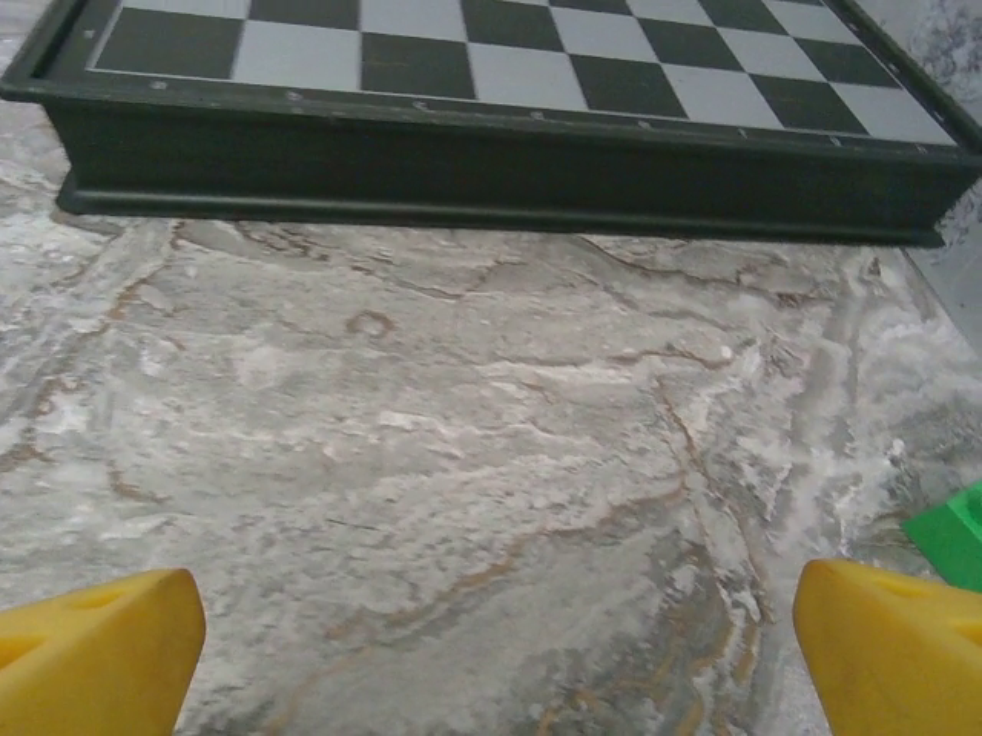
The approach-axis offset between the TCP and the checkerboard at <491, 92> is 16 cm.
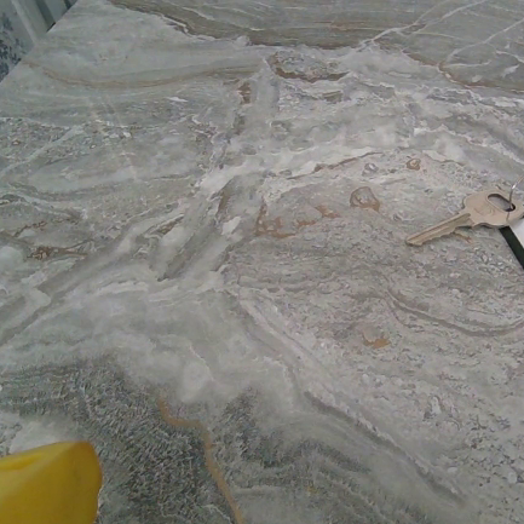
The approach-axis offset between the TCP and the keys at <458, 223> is 13 cm.
